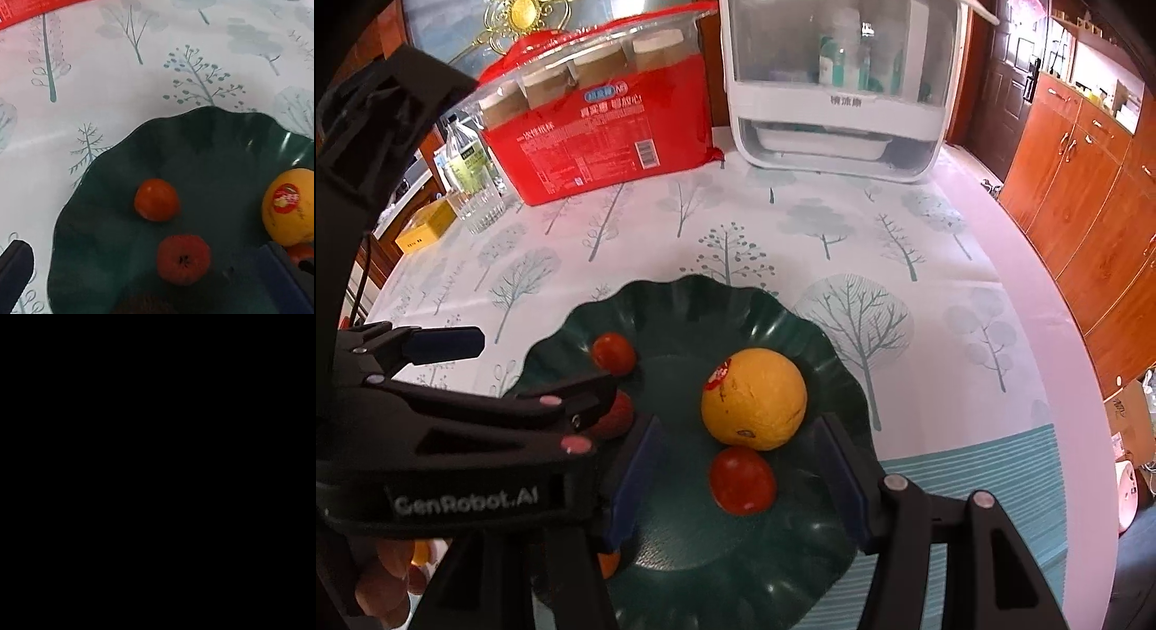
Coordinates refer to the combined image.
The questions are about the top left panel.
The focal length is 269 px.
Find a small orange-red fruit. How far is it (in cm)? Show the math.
Pixel: (157, 200)
Opposite edges: (134, 200), (179, 200)
Size in pixels = 179 - 134 = 45 px
True size: about 3.0 cm
Distance from the camera = focal length * true size / size in pixels = 269 * 3.0 / 45 = 17.9 cm
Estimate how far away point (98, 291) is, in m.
0.16
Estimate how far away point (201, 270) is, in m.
0.15
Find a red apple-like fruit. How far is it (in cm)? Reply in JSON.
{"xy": [183, 258], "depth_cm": 15.2}
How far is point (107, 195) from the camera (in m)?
0.18
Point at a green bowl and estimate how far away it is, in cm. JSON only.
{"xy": [213, 138], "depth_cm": 19.9}
